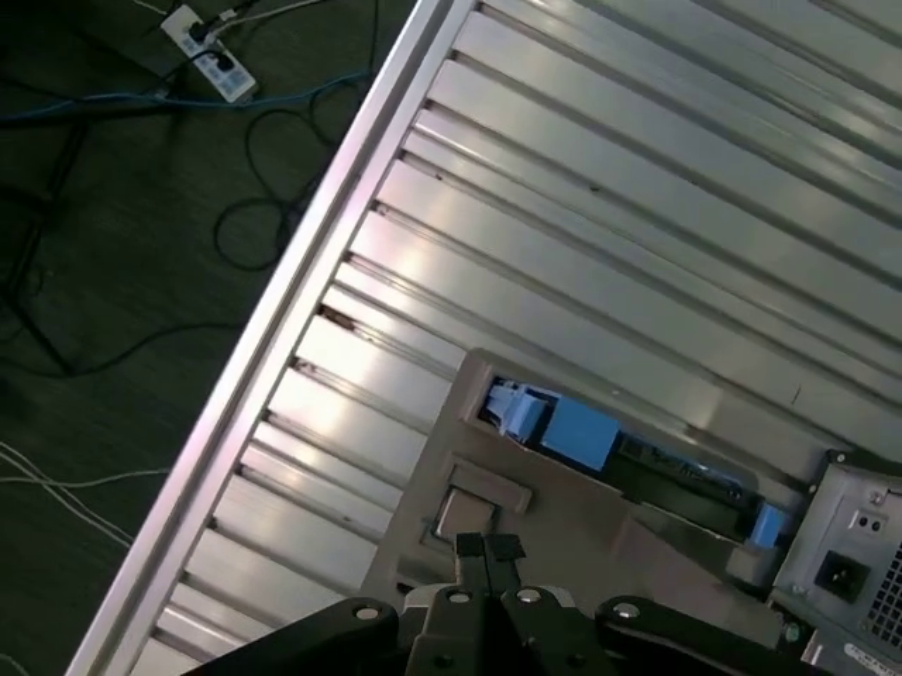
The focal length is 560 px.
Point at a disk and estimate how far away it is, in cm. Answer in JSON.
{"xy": [557, 424], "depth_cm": 21.9}
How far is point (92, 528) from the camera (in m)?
1.188
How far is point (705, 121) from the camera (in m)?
0.392
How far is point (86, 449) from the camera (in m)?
1.193
